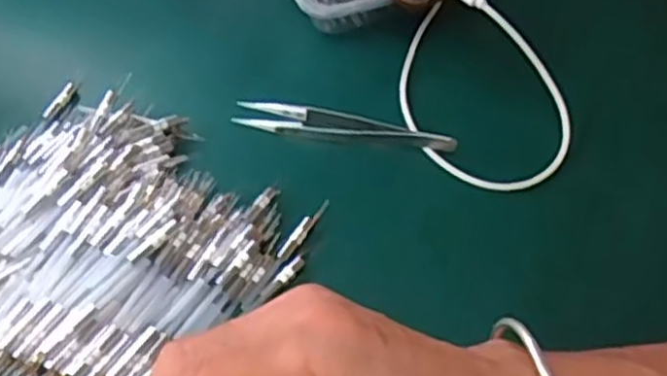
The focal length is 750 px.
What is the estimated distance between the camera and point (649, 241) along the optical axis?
0.417 meters

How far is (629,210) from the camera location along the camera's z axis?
425 millimetres

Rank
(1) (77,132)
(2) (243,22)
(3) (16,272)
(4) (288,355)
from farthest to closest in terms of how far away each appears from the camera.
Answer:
(2) (243,22) → (1) (77,132) → (3) (16,272) → (4) (288,355)

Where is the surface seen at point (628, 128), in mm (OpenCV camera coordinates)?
(182, -37, 462)

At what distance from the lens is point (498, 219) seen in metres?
0.417

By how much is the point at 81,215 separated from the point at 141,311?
58 mm

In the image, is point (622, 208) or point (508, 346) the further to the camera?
point (622, 208)

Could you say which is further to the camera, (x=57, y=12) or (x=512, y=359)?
(x=57, y=12)

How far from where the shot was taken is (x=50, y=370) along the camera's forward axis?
327 millimetres

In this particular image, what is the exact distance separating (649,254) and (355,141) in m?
0.174

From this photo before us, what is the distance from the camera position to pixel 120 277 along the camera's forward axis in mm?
345

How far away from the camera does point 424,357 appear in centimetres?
23.7

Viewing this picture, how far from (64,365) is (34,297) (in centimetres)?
3.6

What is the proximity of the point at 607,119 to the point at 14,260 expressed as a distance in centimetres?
34.6

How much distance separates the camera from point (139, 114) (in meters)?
0.428

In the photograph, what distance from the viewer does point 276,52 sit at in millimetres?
484

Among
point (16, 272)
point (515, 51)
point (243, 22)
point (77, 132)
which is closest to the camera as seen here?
point (16, 272)

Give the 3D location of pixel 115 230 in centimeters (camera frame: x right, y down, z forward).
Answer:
(-10.4, 2.0, 35.8)

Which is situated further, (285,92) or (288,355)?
(285,92)

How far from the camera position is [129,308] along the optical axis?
1.135ft

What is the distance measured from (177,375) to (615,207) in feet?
0.975

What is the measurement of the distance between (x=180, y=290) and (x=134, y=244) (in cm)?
3.0

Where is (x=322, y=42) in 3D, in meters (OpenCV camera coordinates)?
(-0.007, -0.094, 0.484)
